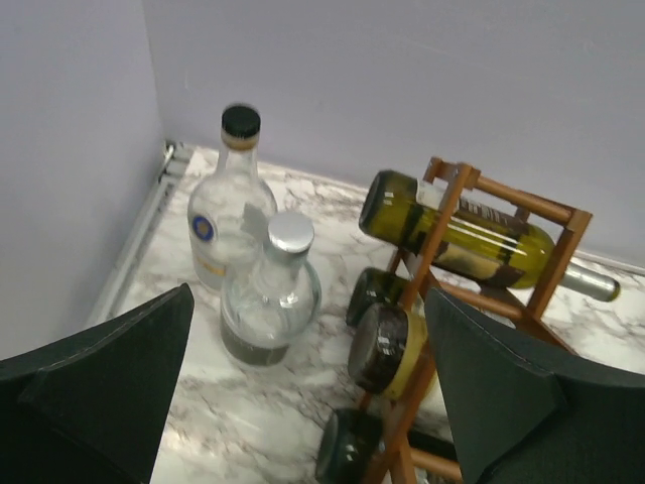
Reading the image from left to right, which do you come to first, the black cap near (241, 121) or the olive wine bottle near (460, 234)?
The black cap

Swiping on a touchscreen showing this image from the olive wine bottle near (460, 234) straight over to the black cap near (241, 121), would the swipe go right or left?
Left

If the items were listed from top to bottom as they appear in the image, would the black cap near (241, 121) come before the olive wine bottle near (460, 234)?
Yes

